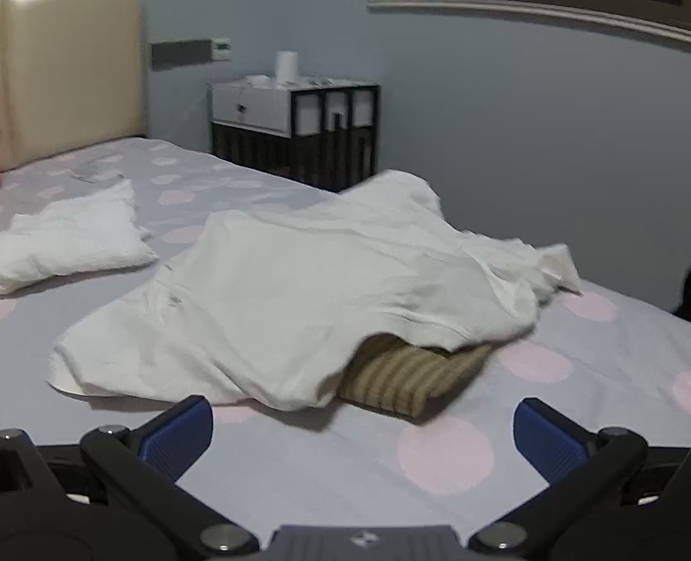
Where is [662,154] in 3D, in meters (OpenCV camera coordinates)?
(0.793, -0.327, 0.974)

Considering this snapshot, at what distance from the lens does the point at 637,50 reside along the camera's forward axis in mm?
921

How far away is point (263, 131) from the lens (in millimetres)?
1399

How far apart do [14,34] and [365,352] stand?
1.318 meters

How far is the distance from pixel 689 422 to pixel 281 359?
368 millimetres

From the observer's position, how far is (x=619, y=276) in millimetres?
1154

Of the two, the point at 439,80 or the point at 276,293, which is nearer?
the point at 276,293

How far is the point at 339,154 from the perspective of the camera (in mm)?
1478

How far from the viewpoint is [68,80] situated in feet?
3.647

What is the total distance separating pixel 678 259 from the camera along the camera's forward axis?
3.365 feet

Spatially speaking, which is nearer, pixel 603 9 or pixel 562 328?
pixel 562 328

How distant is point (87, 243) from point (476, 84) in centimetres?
112.3

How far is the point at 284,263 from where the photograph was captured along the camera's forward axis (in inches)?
19.09

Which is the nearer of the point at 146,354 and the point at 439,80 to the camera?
the point at 146,354

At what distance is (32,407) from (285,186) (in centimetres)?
61.8

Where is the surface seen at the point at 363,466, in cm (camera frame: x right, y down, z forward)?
(1.1, 12.3, 29.8)

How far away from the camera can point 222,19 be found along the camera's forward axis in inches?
56.20
